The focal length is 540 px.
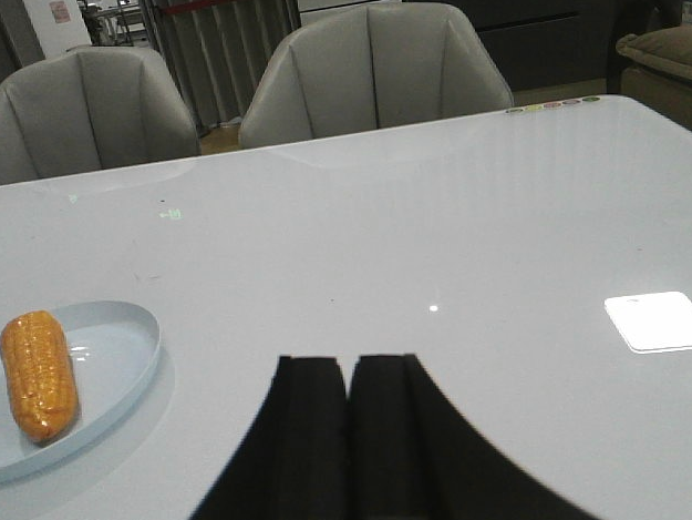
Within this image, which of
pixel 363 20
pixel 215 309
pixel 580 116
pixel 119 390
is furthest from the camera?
pixel 363 20

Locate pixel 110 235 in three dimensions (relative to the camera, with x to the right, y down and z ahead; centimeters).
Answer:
(-28.4, -2.9, 65.5)

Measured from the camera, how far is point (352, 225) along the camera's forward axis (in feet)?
1.91

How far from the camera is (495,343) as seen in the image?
38.6 centimetres

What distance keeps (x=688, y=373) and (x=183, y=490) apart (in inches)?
12.14

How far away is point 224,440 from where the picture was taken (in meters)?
0.35

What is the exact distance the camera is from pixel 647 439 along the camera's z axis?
301mm

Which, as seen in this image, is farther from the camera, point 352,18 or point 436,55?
point 352,18

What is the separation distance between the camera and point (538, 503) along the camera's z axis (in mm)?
66

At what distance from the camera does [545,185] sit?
1.949 ft

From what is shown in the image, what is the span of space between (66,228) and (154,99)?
481 mm

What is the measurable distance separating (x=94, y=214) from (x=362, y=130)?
1.647ft

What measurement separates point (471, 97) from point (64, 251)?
2.155 ft

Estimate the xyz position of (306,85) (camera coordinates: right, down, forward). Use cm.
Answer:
(-7.3, -31.6, 98.8)

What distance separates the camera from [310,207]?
639mm

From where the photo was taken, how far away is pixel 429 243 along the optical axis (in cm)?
52.3

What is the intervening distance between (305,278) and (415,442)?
41.8 cm

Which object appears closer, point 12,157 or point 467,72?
point 467,72

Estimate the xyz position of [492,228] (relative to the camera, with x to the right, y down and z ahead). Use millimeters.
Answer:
(141, -30, 528)

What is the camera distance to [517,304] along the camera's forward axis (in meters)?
0.42

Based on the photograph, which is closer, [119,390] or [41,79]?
[119,390]

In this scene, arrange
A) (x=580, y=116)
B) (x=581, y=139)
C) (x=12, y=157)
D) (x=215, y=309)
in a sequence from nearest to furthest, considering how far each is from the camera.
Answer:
(x=215, y=309) < (x=581, y=139) < (x=580, y=116) < (x=12, y=157)

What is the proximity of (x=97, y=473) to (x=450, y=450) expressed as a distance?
327 mm
